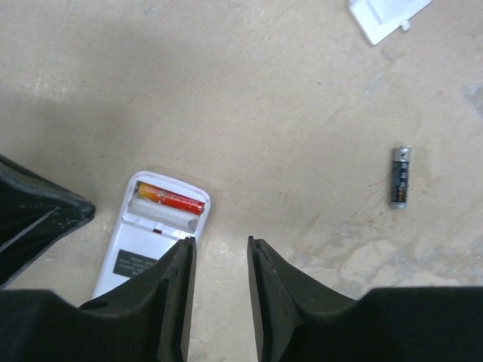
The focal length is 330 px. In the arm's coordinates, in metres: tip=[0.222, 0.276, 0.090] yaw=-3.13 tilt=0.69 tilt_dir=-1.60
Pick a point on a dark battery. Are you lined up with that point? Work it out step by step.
Dark battery: at (403, 151)
Going straight down, the gripper lands at: (219, 210)
Gap right in the picture ≈ 0.123 m
Gap up in the picture ≈ 0.041 m
Picture right, in the arm's axes = (cos(yaw), sin(yaw)) = (cos(-3.13), sin(-3.13)) = (-1.000, -0.012)
Picture up, in the arm's axes = (-sin(yaw), cos(yaw)) = (0.012, -1.000)
Move = gap right × picture right + gap up × picture up = 0.123 × (-1.000, -0.012) + 0.041 × (0.012, -1.000) = (-0.123, -0.042) m
New position = tip + move = (0.222, 0.276) + (-0.123, -0.042) = (0.099, 0.234) m
Length of the move = √((-0.123)² + (-0.042)²) = 0.130 m
Lined up (within 0.02 m)? 0.130 ≥ 0.02, so no
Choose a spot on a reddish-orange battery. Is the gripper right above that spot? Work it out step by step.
Reddish-orange battery: at (150, 192)
Going straight down, the gripper lands at: (219, 210)
Gap right in the picture ≈ -0.044 m
Gap up in the picture ≈ 0.015 m
Picture right, in the arm's axes = (cos(yaw), sin(yaw)) = (cos(-3.13), sin(-3.13)) = (-1.000, -0.012)
Picture up, in the arm's axes = (-sin(yaw), cos(yaw)) = (0.012, -1.000)
Move = gap right × picture right + gap up × picture up = -0.044 × (-1.000, -0.012) + 0.015 × (0.012, -1.000) = (0.044, -0.014) m
New position = tip + move = (0.222, 0.276) + (0.044, -0.014) = (0.266, 0.262) m
Length of the move = √(0.044² + (-0.014)²) = 0.046 m
Lined up (within 0.02 m)? 0.046 ≥ 0.02, so no
